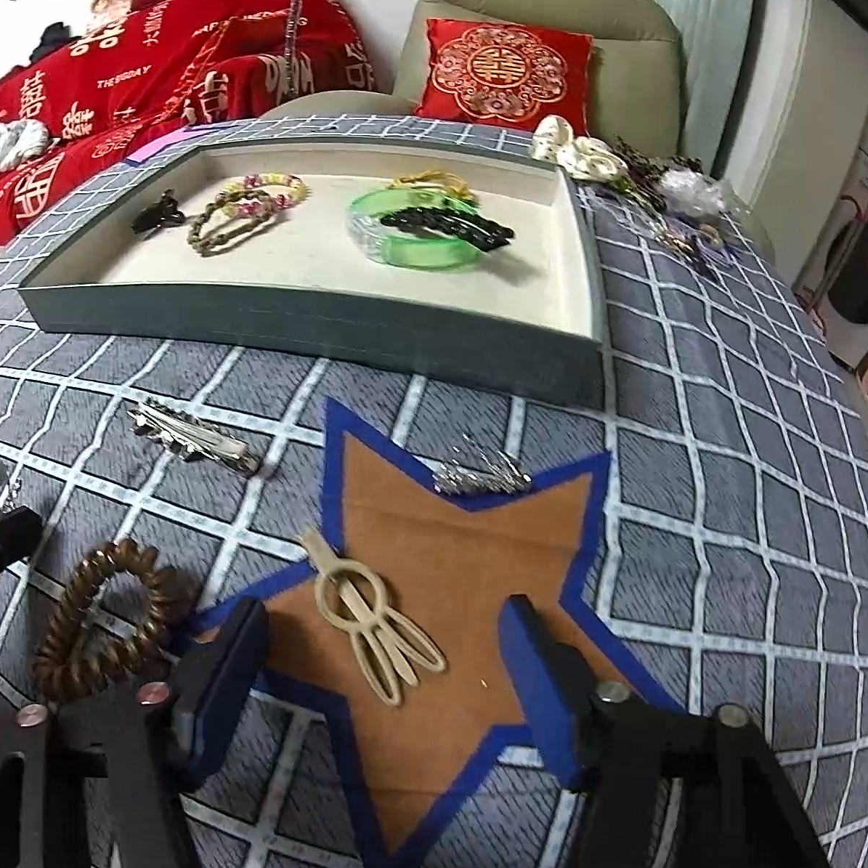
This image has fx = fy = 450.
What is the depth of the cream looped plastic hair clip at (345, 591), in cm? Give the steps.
True size: about 5.5 cm
Endpoints: (302, 535), (418, 685)
Size in pixels = sqrt((418 - 302)^2 + (685 - 535)^2) = 190 px
Depth = focal length * true size / size in pixels = 450 * 5.5 / 190 = 13.0 cm
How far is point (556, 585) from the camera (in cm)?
12.7
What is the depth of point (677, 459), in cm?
15.0
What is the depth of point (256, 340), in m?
0.172
